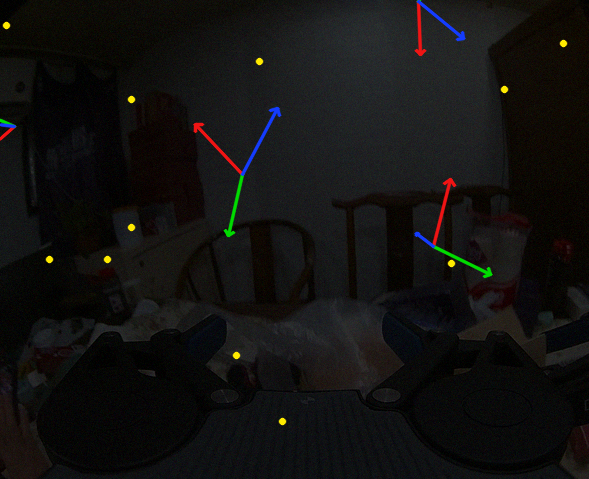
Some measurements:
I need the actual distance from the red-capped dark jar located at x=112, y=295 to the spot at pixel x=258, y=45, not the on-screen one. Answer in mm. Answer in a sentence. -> My estimate is 1404 mm.
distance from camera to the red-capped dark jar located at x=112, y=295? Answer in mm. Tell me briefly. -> Looks like 613 mm.
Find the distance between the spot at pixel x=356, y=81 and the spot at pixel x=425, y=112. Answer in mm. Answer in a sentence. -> That's roughly 374 mm.
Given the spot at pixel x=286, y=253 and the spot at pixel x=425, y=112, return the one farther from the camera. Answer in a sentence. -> My answer is the spot at pixel x=286, y=253.
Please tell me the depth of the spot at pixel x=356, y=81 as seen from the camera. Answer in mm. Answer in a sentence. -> I'd estimate 1154 mm.
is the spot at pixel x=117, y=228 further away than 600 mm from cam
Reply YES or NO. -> YES
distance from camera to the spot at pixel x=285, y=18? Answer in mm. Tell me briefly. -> Roughly 1109 mm.
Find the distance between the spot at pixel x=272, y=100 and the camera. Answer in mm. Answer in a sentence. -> I'd say 1284 mm.
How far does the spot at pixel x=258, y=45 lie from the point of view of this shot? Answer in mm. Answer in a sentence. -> The camera is 1195 mm from the spot at pixel x=258, y=45.
